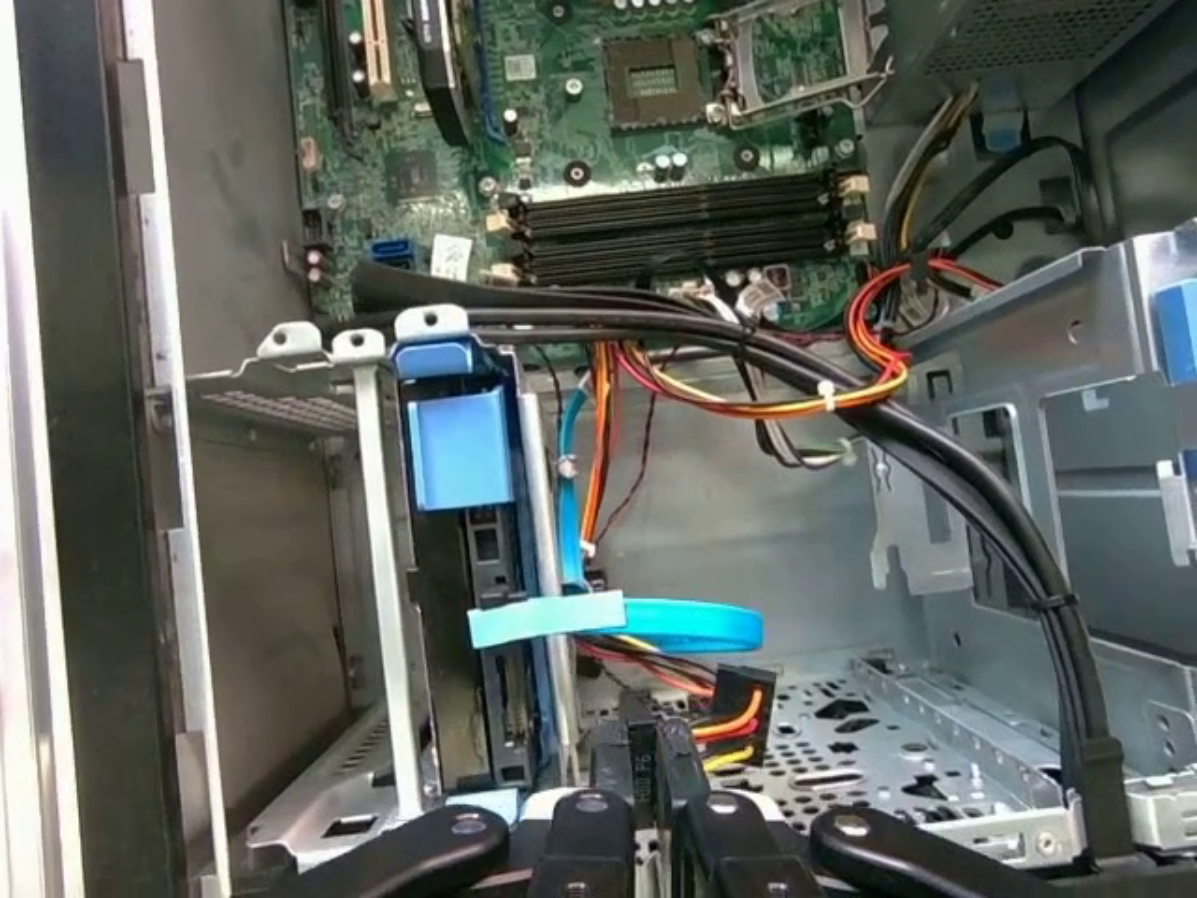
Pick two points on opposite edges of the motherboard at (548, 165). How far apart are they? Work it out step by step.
Actual size ≈ 24.4 cm
Edges: (300, 165), (861, 165)
Apparent size = 861 − 300 = 561 px
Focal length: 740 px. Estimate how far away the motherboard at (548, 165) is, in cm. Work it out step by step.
Distance from the camera = focal length × actual size / apparent size = 740 × 24.4 / 561 = 32.2 cm
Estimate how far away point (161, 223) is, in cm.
16.7
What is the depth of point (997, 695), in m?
0.264
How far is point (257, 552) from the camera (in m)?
0.250
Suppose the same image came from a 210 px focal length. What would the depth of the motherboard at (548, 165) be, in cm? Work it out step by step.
Distance from the camera = focal length × actual size / apparent size = 210 × 24.4 / 561 = 9.1 cm
